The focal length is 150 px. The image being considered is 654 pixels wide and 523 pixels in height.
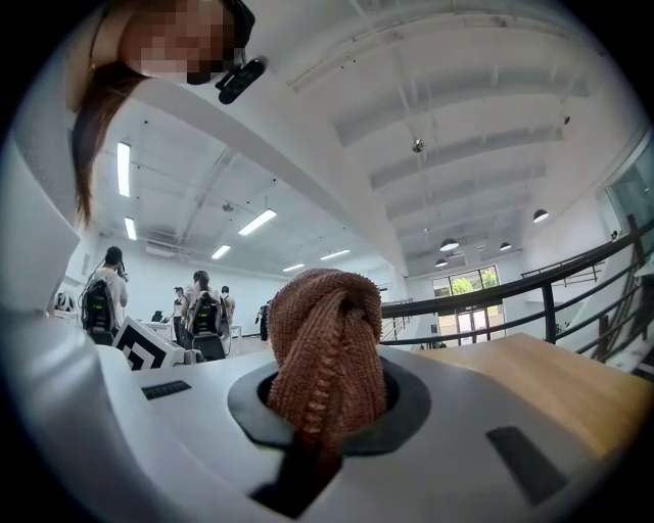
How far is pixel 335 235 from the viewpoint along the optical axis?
5855mm

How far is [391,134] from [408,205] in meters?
2.461

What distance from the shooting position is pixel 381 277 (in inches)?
256.18

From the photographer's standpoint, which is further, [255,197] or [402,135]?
[255,197]

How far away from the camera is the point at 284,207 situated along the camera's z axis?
4.061m

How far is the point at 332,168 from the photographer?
1839 mm

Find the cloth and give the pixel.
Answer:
(329, 342)

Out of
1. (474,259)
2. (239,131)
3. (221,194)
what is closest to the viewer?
(239,131)

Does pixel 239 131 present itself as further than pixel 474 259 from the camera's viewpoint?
No

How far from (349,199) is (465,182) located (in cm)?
365.9

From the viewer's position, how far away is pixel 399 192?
3735 millimetres

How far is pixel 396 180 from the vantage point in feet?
10.574

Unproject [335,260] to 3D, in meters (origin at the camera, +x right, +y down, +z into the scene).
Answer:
(0.228, -0.119, 7.079)

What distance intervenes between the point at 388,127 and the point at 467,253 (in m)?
6.328

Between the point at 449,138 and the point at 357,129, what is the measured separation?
6.144 ft

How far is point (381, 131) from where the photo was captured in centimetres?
218.1

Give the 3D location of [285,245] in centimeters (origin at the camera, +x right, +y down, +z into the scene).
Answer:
(-187.1, -74.4, 622.7)

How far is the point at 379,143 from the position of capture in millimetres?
2437
